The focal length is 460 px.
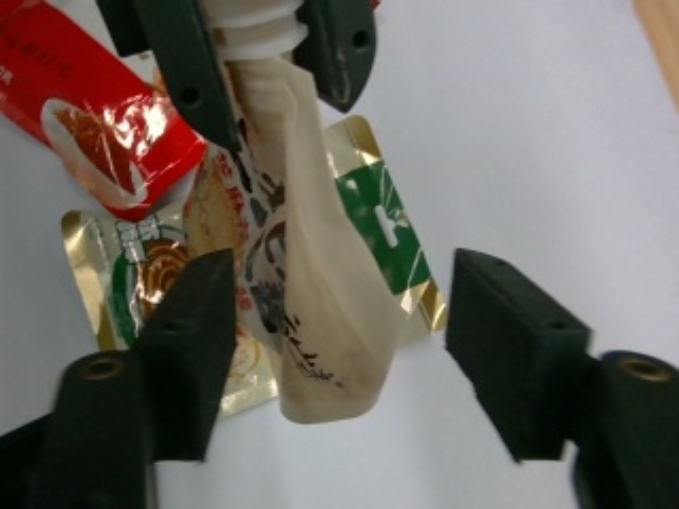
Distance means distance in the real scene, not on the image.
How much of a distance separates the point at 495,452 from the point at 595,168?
206 mm

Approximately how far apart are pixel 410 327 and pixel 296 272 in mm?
180

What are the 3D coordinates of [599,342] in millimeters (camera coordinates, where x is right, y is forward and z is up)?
(158, 293, -54)

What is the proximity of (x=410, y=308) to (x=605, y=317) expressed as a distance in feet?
0.448

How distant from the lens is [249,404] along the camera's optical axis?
0.747 feet

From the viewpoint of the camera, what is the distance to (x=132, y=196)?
233mm

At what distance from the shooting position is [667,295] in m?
0.316

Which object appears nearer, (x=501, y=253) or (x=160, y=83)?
(x=160, y=83)

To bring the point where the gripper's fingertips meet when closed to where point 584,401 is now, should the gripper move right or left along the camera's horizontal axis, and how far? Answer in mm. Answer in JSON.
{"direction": "right", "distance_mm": 35}

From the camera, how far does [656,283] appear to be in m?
0.317

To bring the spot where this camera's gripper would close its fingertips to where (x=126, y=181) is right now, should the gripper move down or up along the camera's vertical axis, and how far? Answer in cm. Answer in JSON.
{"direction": "up", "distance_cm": 4.5}

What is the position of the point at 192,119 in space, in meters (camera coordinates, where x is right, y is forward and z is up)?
(-0.024, 0.073, 0.022)

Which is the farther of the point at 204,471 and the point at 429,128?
the point at 429,128

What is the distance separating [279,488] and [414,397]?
0.085 m

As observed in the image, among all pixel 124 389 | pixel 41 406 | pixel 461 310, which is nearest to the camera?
pixel 124 389

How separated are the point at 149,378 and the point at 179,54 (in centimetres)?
4.8

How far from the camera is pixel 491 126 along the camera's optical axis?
32.1cm

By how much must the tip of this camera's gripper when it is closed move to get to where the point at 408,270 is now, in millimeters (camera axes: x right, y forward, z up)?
(37, 141, -2)

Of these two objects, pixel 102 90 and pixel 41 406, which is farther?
pixel 102 90

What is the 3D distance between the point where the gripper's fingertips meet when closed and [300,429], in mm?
149

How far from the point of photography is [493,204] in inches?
11.93

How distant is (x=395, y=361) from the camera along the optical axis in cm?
25.8

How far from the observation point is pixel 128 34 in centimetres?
7.2

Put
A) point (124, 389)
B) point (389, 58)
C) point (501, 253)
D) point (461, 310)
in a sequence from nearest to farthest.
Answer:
point (124, 389), point (461, 310), point (501, 253), point (389, 58)

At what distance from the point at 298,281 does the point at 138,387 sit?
0.107ft

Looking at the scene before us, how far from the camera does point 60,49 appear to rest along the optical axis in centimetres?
24.1

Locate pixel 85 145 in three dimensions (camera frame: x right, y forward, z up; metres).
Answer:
(-0.134, 0.233, 0.058)
